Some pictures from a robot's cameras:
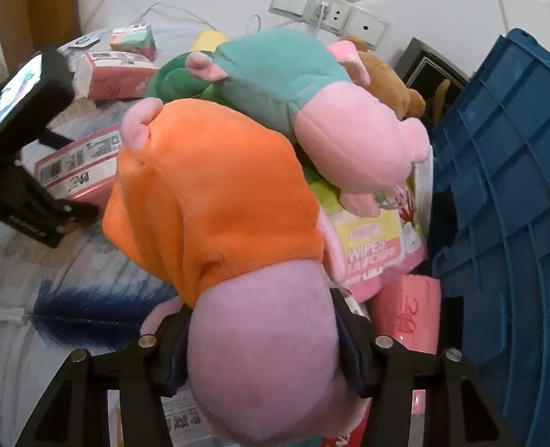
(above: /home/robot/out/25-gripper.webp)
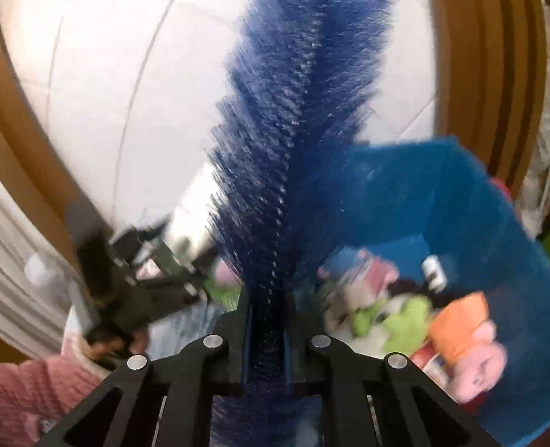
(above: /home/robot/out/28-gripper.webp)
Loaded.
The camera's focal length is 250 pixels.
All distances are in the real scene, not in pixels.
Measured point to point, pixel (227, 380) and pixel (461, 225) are 50.7 centimeters apart.
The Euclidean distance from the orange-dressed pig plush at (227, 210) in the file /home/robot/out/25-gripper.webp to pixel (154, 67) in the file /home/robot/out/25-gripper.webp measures 32.8 centimeters.
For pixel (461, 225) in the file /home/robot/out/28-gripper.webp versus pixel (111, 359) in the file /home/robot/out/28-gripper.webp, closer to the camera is pixel (111, 359) in the file /home/robot/out/28-gripper.webp.
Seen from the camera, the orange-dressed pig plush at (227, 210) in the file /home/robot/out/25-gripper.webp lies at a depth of 9.1 centimeters.
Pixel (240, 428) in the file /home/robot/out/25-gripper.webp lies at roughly 6.3 centimeters from the camera.
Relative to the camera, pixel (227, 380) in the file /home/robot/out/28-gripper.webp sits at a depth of 6.3 centimeters.
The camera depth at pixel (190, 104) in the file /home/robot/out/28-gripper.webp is 66.6 centimeters.
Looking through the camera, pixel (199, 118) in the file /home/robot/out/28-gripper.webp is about 70.7 centimeters away.
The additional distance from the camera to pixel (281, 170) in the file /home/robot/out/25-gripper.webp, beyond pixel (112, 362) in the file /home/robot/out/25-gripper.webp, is 4.0 centimeters.
